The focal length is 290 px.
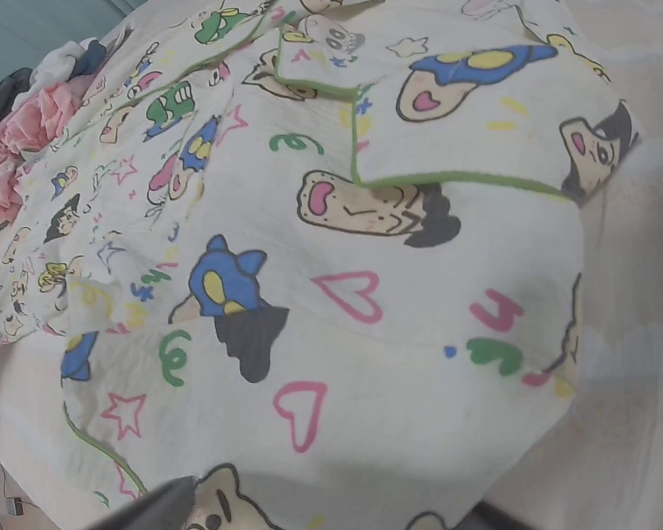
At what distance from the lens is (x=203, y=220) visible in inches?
4.62

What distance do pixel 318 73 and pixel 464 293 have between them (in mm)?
122

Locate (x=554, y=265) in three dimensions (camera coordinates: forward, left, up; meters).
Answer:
(0.062, -0.053, 0.002)

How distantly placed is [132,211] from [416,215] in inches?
6.44

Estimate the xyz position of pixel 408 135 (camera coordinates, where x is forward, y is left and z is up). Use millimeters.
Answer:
(91, -25, 41)

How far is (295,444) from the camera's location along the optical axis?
7.1 cm

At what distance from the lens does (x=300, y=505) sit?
0.210 ft

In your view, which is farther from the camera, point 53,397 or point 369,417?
point 53,397

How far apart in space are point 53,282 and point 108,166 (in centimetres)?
9.9

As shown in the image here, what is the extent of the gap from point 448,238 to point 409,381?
0.127ft

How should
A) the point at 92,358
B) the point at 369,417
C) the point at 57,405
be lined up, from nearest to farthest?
the point at 369,417, the point at 92,358, the point at 57,405

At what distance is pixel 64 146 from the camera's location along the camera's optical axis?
24.4 centimetres

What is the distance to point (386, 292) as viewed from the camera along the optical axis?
0.078 m

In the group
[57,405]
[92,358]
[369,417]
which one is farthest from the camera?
[57,405]

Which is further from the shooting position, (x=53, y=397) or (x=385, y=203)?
(x=53, y=397)

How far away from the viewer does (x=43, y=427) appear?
12.3 centimetres

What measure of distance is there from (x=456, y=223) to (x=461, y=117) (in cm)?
3.4

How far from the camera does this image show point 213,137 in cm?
13.8

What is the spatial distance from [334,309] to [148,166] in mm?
165

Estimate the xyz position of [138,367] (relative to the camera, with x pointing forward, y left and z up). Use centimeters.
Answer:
(10.0, 8.0, -4.0)

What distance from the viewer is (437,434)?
0.058 m

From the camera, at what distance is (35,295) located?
0.563 ft

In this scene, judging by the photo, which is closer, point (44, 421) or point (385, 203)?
point (385, 203)
